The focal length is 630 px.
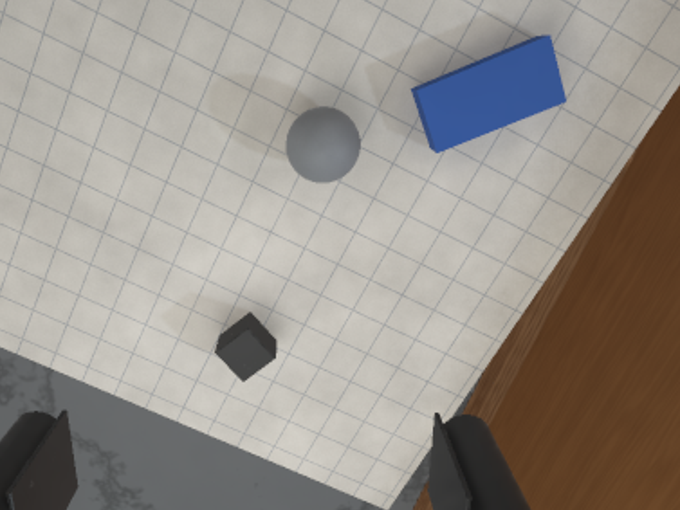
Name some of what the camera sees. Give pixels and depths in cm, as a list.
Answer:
- block (246, 346): 39.3 cm
- ball (323, 145): 34.4 cm

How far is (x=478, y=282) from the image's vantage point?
1.377 feet

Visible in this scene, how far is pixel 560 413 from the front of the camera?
3.163 ft

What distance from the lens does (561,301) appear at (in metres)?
1.073

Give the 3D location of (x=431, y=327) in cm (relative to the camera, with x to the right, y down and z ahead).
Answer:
(6.1, 4.9, 42.7)

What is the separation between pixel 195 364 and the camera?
1.394ft

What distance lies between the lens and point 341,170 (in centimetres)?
35.6

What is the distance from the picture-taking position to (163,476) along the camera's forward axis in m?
0.453

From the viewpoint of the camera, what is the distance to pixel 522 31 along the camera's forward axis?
0.376m

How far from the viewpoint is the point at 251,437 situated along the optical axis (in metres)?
0.445
